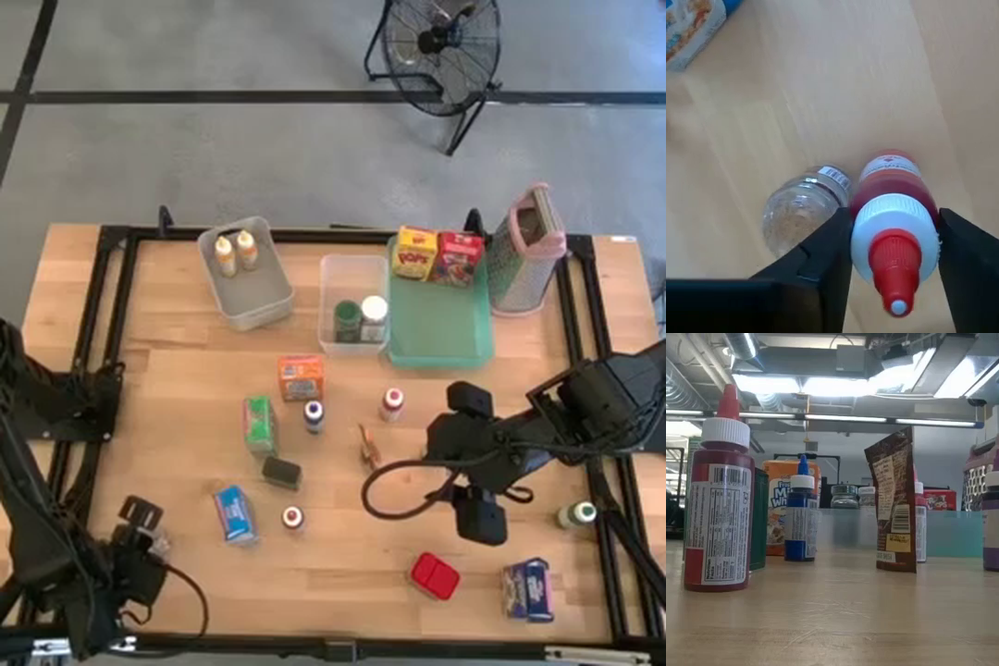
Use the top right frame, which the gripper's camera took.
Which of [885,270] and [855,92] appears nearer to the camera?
[885,270]

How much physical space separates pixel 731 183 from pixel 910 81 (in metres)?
0.128

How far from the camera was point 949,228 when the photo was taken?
0.084 m

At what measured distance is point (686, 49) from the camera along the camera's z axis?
176mm

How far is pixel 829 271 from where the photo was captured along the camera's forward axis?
0.065 metres

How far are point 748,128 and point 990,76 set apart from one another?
145mm

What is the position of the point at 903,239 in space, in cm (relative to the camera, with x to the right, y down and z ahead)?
(2.0, 2.1, 8.4)

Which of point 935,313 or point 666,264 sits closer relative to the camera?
point 935,313

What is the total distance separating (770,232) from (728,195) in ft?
0.253

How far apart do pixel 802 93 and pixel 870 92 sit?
0.131 ft

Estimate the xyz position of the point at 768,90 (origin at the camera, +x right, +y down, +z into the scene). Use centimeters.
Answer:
(-3.8, -4.6, 18.4)

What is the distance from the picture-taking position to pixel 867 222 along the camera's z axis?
0.089 meters

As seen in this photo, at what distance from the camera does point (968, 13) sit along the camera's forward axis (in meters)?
0.155

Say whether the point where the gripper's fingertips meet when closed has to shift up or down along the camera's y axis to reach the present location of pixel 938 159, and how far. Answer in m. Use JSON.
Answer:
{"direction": "up", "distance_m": 0.024}

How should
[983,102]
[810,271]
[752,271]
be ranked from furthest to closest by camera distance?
[752,271] → [983,102] → [810,271]

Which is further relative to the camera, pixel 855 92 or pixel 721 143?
pixel 721 143

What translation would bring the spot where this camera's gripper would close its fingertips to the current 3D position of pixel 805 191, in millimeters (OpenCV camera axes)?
(-34, -9, 30)

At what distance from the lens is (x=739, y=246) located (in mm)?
208

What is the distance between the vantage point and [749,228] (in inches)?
8.03

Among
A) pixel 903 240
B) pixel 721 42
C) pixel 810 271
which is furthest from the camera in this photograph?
pixel 721 42

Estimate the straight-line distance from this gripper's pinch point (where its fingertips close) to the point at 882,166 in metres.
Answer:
0.031

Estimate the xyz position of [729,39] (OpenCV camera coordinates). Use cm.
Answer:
(-6.0, -7.5, 18.3)

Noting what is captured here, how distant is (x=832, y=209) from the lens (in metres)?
0.137

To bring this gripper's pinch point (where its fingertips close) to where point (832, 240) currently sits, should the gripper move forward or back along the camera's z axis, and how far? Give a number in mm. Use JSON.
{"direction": "back", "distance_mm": 29}

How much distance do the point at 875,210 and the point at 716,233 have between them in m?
0.152

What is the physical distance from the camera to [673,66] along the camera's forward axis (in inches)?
7.10

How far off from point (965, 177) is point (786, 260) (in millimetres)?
136
